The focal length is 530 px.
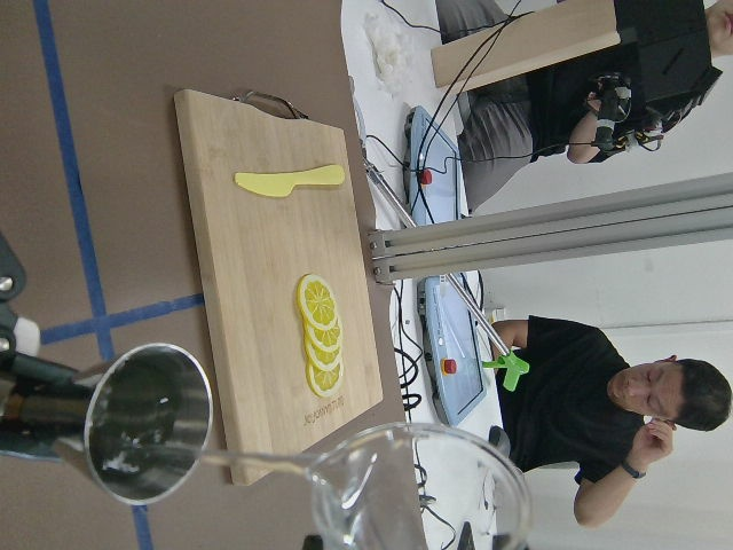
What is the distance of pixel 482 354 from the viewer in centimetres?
130.5

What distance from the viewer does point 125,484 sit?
166 mm

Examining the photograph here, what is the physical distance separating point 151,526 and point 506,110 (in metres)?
1.43

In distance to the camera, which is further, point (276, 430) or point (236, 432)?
point (276, 430)

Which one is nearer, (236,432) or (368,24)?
(236,432)

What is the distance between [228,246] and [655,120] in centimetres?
99.2

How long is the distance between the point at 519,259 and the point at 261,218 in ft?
0.93

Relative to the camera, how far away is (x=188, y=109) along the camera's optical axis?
43.0cm

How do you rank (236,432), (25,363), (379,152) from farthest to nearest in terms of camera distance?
(379,152) → (236,432) → (25,363)

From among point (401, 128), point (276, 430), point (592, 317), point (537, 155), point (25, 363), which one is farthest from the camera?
point (592, 317)

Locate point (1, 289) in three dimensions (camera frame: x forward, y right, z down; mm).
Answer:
(159, -110, 5)

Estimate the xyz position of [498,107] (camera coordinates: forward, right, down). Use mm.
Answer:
(1532, 378, -480)

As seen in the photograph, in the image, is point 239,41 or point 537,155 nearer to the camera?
point 239,41

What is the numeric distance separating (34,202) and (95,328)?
0.294 ft

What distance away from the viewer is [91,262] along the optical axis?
360 mm

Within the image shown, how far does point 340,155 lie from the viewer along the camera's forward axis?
617 mm

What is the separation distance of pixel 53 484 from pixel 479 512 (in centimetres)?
29.1

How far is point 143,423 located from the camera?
0.623 ft

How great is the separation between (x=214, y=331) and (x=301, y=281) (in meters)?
0.11

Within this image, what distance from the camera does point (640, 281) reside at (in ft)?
7.46

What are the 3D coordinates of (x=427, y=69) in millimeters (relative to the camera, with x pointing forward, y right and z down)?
(1221, 138, -470)

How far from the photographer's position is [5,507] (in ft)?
0.98

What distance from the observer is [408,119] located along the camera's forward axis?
1.08 m
